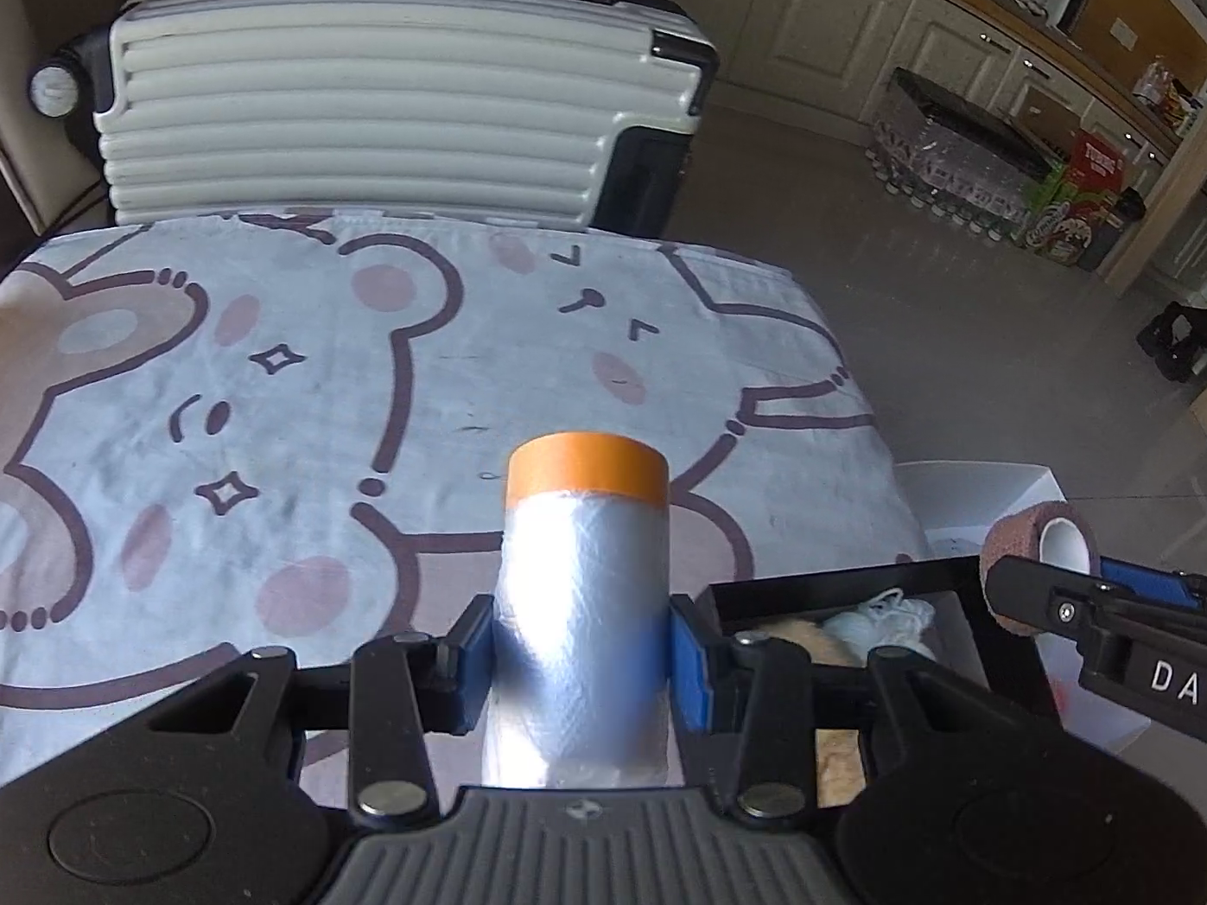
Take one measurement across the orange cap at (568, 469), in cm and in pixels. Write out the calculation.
True size ≈ 3.8 cm
Edge pixels: (508, 470), (667, 469)
Apparent size = √((667 − 508)² + (470 − 469)²) = 159 px
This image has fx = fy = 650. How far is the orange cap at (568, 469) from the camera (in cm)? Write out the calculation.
Distance = focal length × true size / apparent size = 650 × 3.8 / 159 = 15.5 cm
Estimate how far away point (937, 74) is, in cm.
114.6
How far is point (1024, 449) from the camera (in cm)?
78.3
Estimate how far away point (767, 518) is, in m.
0.38
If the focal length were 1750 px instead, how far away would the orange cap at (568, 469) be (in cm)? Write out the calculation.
Distance = focal length × true size / apparent size = 1750 × 3.8 / 159 = 41.8 cm
